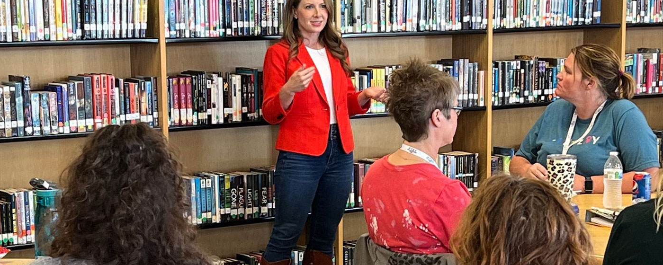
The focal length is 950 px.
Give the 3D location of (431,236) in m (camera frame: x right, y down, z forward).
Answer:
(0.26, 0.27, 2.49)

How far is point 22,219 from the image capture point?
153 inches

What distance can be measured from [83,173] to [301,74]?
2.03 m

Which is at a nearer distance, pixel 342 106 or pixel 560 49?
pixel 342 106

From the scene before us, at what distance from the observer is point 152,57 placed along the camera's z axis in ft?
13.4

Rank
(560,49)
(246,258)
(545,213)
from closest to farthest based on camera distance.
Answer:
(545,213) < (246,258) < (560,49)

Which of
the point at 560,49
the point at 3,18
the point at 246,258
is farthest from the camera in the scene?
the point at 560,49

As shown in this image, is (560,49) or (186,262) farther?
(560,49)

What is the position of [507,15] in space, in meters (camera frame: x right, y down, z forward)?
(0.90, -0.59, 4.82)

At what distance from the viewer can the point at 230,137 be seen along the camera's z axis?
177 inches

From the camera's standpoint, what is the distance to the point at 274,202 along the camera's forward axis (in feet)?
14.1

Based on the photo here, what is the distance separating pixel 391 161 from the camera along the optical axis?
2.66 m

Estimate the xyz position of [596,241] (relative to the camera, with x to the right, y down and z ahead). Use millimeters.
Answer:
(786, 322, 2796)

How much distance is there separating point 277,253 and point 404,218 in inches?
65.2

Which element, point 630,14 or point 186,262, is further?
point 630,14

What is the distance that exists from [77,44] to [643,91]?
122 inches

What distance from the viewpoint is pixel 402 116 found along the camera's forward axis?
8.98 feet

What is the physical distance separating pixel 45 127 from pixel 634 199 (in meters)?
2.30

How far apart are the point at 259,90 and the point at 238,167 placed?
1.47 feet

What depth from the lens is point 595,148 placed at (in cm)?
355

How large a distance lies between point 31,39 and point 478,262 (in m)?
2.68

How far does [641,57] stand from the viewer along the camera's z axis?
5.23 metres

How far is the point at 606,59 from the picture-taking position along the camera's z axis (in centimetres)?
357
